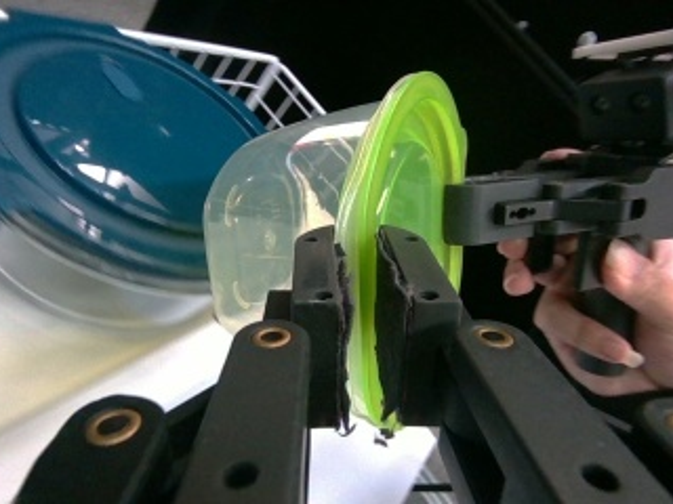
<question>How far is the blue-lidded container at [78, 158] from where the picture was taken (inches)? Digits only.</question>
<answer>6.5</answer>
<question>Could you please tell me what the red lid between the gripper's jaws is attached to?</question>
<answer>The lid between the jaws is actually bright green, and it is on a clear plastic container.</answer>
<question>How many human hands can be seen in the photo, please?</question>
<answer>There is one human hand visible.</answer>
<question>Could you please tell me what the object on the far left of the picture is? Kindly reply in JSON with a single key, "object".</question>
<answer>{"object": "clear container with a blue lid"}</answer>
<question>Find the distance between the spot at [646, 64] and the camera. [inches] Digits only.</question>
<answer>8.8</answer>
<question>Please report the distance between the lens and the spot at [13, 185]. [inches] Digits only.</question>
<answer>5.5</answer>
